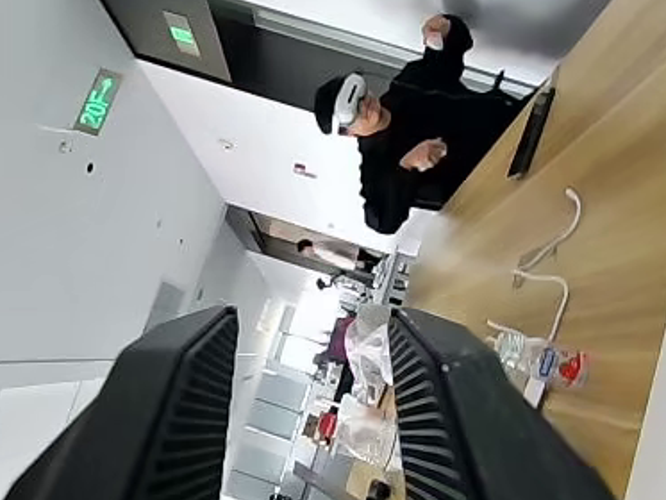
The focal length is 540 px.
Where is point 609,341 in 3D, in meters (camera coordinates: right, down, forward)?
(0.259, 0.087, 0.504)

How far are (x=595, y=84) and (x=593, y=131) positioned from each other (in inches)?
3.85

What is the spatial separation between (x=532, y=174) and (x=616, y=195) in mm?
355

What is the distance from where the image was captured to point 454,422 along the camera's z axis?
63mm

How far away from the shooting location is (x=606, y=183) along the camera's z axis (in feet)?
2.096

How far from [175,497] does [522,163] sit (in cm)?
102.4

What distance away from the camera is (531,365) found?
610mm

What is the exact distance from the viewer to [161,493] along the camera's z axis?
6.1 centimetres

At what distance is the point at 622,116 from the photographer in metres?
0.658

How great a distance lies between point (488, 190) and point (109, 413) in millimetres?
1280

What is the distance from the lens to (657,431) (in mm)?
392

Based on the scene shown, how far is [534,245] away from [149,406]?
80.3 cm

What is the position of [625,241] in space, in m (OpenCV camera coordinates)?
(0.292, -0.007, 0.546)

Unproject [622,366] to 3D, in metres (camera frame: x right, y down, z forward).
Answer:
(0.254, 0.103, 0.470)

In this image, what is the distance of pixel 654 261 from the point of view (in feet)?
1.582

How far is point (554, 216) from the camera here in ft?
2.487

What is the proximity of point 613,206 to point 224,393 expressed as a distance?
613 mm

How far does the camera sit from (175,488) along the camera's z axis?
0.065 meters
